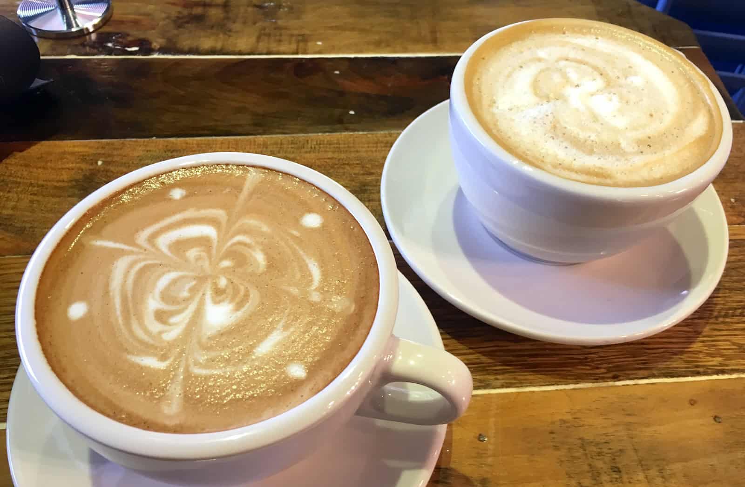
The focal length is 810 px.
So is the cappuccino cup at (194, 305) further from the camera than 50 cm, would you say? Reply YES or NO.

NO

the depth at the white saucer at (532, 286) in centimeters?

33.6 cm

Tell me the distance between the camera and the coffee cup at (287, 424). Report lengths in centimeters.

22.9 cm

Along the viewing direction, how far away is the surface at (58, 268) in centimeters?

25.6 cm

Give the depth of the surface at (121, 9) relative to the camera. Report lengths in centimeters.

48.4 cm

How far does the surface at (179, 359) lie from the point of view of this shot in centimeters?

24.3 cm

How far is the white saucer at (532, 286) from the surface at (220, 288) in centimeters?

13.9 cm

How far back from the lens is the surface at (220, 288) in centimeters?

25.8 cm

